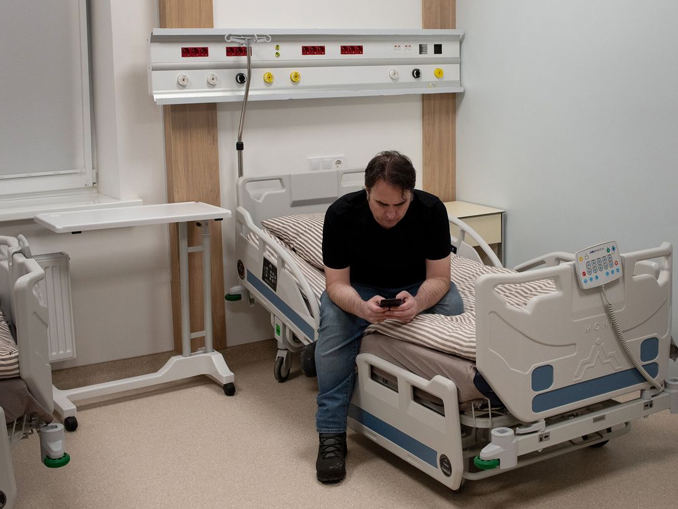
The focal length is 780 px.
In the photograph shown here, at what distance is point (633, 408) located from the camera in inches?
101

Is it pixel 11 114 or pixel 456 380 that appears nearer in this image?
pixel 456 380

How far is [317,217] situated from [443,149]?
1080 millimetres

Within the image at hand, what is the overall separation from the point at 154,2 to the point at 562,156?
2000mm

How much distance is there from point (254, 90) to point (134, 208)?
2.68 ft

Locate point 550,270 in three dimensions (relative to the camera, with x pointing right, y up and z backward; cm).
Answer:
(62, -5, -231)

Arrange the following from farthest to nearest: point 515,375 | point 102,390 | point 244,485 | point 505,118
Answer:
point 505,118 → point 102,390 → point 244,485 → point 515,375

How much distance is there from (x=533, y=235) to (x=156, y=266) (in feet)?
6.05

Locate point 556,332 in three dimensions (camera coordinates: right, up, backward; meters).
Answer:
(0.64, -0.23, -2.32)

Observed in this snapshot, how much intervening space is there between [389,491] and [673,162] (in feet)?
5.73

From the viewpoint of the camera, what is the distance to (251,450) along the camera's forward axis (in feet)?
9.73

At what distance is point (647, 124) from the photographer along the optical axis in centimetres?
326

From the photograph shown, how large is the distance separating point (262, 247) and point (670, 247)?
5.51 ft

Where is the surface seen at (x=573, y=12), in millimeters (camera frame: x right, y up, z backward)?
(1052, 1085, -3533)

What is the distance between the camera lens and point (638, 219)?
11.0 feet

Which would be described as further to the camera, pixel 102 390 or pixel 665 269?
pixel 102 390

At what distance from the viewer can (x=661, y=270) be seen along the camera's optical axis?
2619 millimetres

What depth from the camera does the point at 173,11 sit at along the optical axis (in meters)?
3.48

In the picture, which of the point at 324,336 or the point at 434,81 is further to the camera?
the point at 434,81

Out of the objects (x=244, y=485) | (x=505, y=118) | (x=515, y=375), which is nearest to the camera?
(x=515, y=375)

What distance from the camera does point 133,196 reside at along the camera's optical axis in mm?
3608

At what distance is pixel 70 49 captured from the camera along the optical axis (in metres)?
3.68

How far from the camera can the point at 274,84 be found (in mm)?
3742
